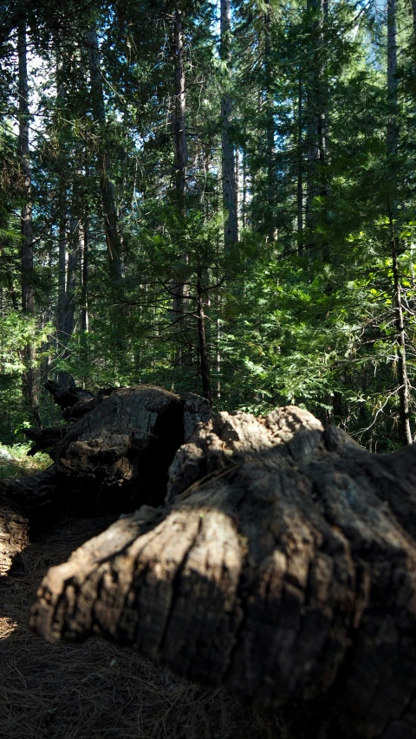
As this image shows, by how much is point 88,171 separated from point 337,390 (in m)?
7.16

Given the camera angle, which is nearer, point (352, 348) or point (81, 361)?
point (352, 348)

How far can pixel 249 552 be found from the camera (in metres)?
1.23

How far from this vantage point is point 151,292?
6398 millimetres

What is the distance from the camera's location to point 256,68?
12.4 m

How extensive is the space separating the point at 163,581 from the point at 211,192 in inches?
418

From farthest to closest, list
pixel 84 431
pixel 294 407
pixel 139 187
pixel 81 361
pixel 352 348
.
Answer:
pixel 81 361 > pixel 139 187 > pixel 352 348 > pixel 84 431 > pixel 294 407

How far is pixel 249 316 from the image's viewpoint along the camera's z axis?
7000 millimetres

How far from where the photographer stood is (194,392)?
723cm

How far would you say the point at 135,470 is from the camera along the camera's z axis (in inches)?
165

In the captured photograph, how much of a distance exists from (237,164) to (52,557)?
29.8 meters

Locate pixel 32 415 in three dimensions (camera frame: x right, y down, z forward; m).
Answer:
(-4.76, 1.25, 11.78)

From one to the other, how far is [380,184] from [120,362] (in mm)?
6372

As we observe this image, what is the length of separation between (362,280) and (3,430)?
47.2 ft

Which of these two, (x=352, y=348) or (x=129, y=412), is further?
(x=352, y=348)

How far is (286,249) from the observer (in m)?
13.4

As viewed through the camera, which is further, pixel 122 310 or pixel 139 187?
pixel 139 187

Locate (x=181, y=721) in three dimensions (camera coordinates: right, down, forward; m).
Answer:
(-0.13, 1.69, 2.09)

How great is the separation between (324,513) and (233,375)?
641 cm

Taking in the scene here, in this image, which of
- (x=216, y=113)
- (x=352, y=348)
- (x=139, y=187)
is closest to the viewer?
(x=352, y=348)

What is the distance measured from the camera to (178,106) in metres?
10.1

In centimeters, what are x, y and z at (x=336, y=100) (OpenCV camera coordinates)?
(304, -634, 1026)

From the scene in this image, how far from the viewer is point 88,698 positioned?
7.94ft
